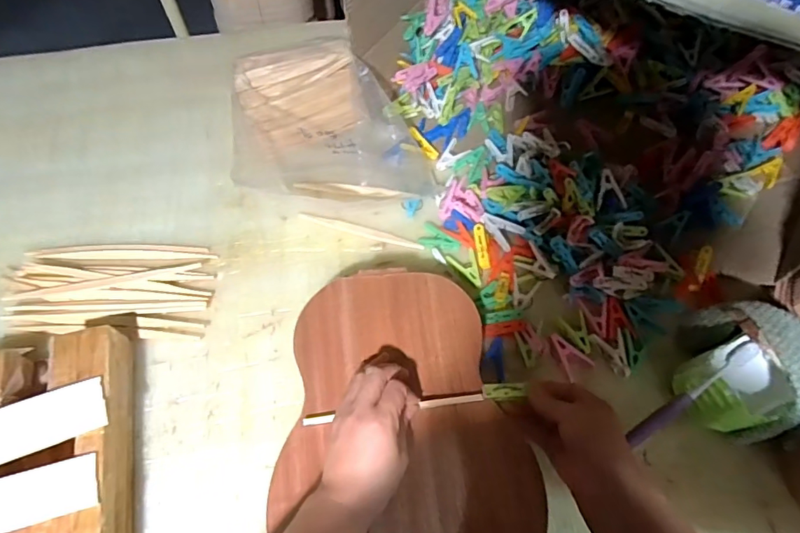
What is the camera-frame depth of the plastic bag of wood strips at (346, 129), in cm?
68.4
